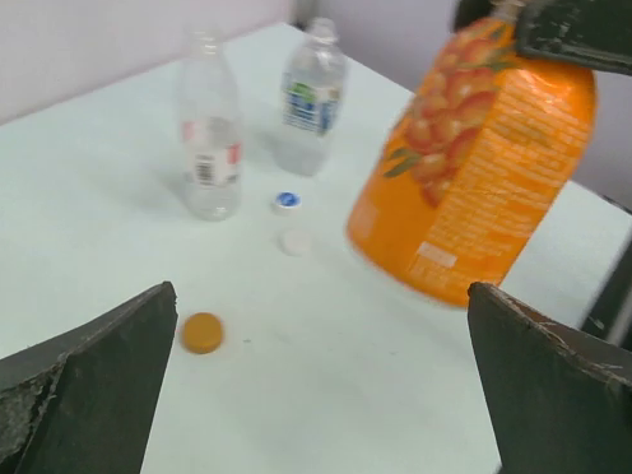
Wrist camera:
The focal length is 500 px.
Who's farther from the camera here, the point at (x=143, y=94) or the point at (x=582, y=33)?

point at (x=143, y=94)

Who's farther from the camera here, the point at (x=264, y=296) or the point at (x=261, y=156)?

point at (x=261, y=156)

Who's farther from the camera here, the point at (x=94, y=209) or the point at (x=409, y=240)?

point at (x=94, y=209)

need distance the point at (x=409, y=240) to the point at (x=261, y=156)
Answer in cm. Number only.

53.5

I want to know how far the point at (x=493, y=172) is from the camera. Answer in cm. Number only.

14.8

